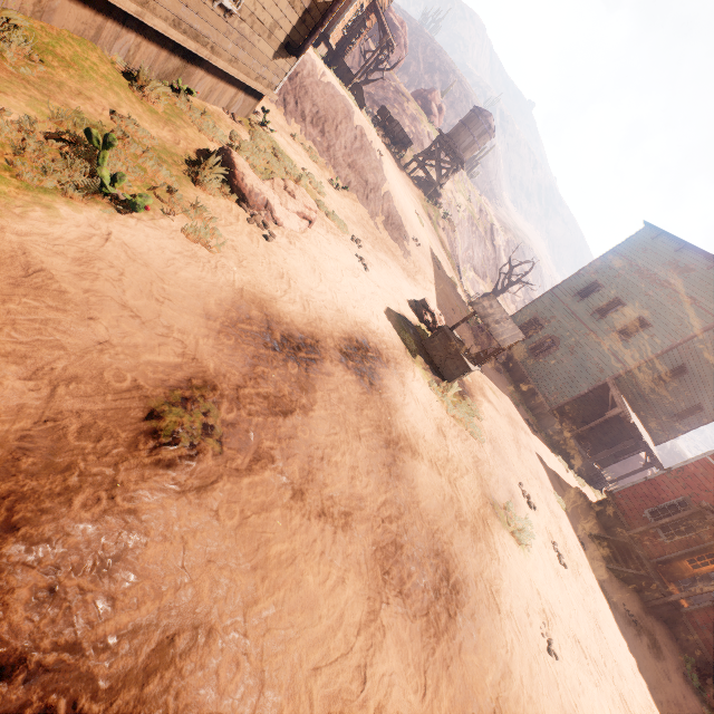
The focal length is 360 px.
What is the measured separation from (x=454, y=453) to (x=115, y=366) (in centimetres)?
631

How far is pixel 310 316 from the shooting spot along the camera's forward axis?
6055mm

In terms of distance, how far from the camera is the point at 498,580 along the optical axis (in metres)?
5.48

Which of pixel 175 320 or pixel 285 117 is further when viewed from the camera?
pixel 285 117

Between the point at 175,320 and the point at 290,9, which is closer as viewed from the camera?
the point at 175,320

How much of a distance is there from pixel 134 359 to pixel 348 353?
12.4 feet

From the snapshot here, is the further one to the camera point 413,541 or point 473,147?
point 473,147

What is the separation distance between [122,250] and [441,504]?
18.0ft

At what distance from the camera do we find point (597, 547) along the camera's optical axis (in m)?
12.3

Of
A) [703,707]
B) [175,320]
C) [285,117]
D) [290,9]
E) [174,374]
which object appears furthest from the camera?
[285,117]

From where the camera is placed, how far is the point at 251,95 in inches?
372

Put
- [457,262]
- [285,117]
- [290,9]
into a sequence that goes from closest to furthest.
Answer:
[290,9] → [285,117] → [457,262]

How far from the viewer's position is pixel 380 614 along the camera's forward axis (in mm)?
3477

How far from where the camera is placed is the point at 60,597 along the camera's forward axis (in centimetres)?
190

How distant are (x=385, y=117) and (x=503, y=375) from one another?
19.1 meters

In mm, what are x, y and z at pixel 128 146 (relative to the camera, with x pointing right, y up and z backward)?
(-3001, 2766, -4695)

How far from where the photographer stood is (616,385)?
1772 cm

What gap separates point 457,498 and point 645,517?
14102 mm

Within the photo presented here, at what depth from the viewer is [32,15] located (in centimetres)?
454

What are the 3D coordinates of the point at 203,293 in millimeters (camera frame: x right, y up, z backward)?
(-1819, 748, -4234)

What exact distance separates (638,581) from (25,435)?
16.6m

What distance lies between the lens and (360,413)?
5469 mm

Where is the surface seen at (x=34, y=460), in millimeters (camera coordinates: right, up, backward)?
(-1937, -619, -2141)
